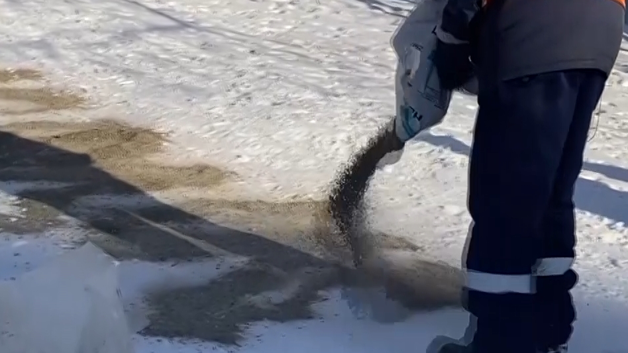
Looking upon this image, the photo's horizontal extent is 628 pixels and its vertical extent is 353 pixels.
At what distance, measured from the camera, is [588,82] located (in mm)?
3573

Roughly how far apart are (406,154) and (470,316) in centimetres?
261

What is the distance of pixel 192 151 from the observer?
6.67 metres

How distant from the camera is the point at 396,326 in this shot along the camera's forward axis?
4128mm

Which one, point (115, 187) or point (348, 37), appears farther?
point (348, 37)

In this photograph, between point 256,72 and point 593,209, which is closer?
point 593,209

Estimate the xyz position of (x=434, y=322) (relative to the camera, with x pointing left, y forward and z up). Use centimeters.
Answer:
(-44, 420, -53)

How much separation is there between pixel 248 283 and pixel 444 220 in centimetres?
141

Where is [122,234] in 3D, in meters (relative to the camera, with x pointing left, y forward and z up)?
(0.83, 5.07, -0.25)

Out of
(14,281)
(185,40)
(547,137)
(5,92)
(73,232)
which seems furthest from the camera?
(185,40)

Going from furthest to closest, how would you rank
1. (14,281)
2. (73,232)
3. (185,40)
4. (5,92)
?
1. (185,40)
2. (5,92)
3. (73,232)
4. (14,281)

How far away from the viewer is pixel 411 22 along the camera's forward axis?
4.15 metres

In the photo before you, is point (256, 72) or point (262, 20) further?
point (262, 20)

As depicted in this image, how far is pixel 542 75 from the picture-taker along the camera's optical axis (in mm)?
3459

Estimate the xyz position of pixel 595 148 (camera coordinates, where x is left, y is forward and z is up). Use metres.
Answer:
(-1.76, 7.07, 0.18)

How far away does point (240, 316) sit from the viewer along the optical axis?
4087 mm

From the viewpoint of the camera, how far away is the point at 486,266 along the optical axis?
3.57m

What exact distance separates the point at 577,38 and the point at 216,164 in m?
3.31

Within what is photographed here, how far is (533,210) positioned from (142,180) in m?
2.90

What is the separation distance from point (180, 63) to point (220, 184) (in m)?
2.69

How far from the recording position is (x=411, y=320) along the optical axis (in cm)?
420

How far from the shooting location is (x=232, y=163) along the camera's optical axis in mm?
6488

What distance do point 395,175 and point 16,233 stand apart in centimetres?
217
